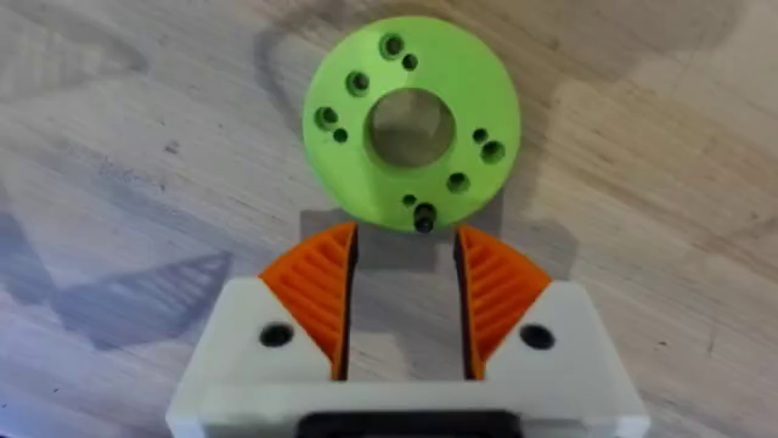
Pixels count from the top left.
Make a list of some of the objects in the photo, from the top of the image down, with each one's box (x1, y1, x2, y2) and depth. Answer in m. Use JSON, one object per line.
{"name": "green plastic ring", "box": [303, 17, 520, 232], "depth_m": 0.172}
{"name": "black screw", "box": [413, 203, 436, 234], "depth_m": 0.196}

